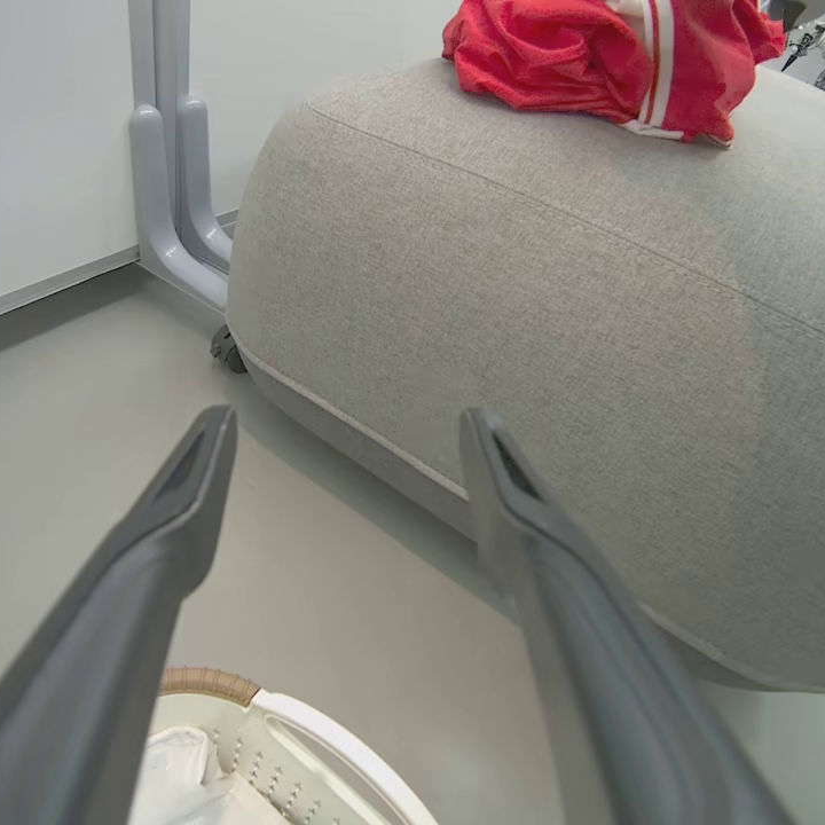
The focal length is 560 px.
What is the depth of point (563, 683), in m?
0.069
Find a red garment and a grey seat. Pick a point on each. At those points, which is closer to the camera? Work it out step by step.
Red garment: pixel (552, 55), depth ~ 34.9 cm
Grey seat: pixel (721, 316), depth ~ 30.3 cm
Compare the depths: 30.3 < 34.9
Closer: grey seat
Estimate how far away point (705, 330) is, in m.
0.306
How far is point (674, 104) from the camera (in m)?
0.355
